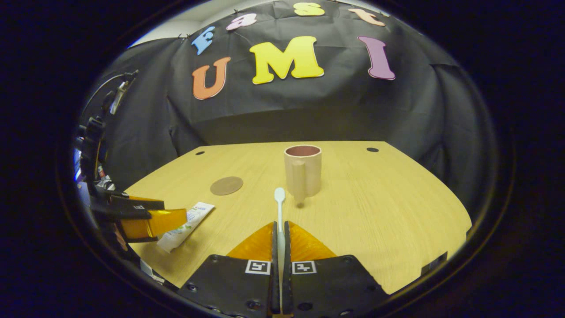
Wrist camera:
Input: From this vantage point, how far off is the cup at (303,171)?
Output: 224 mm
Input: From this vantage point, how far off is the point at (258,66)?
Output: 555 mm
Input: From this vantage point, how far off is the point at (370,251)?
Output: 134 mm
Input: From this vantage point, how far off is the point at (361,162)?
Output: 401 mm
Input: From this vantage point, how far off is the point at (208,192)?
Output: 318 mm
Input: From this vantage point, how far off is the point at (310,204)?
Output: 259 mm
